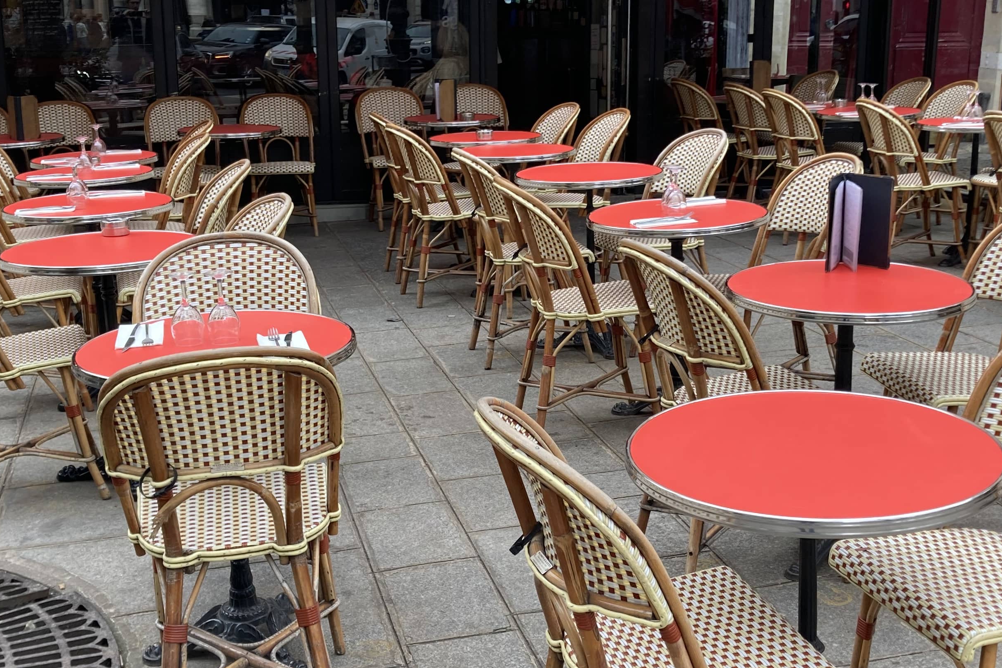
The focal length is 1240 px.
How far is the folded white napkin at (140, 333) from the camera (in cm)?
313.7
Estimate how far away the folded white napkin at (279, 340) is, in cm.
302.0
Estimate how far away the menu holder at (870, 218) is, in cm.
362.5
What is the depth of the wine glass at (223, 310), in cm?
300.2
